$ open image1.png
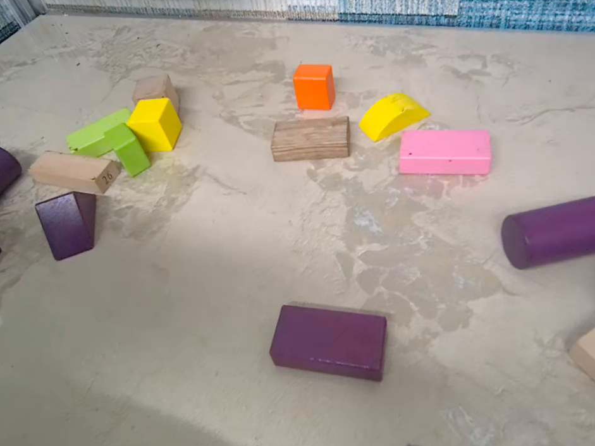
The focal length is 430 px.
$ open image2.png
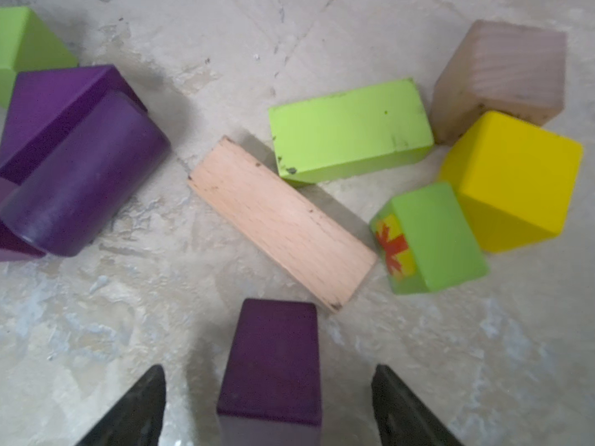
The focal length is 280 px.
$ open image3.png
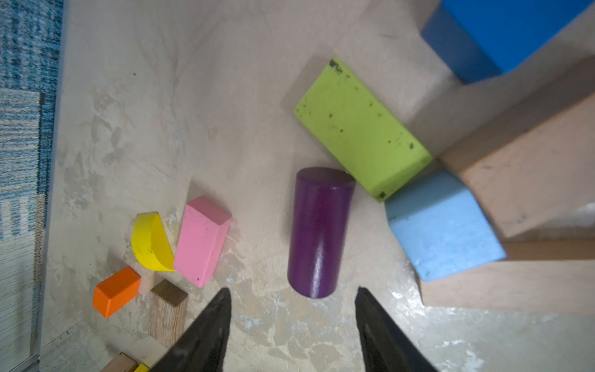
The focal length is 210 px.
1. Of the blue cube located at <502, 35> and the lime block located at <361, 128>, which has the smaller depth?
The blue cube.
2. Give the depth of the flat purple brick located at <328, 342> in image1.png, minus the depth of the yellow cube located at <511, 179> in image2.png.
140 mm.
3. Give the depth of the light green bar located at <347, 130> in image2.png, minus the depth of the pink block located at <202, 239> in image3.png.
-38 mm.
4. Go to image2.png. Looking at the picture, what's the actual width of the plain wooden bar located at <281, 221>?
24 mm.
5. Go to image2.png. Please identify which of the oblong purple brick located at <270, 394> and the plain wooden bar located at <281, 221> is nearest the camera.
The oblong purple brick.
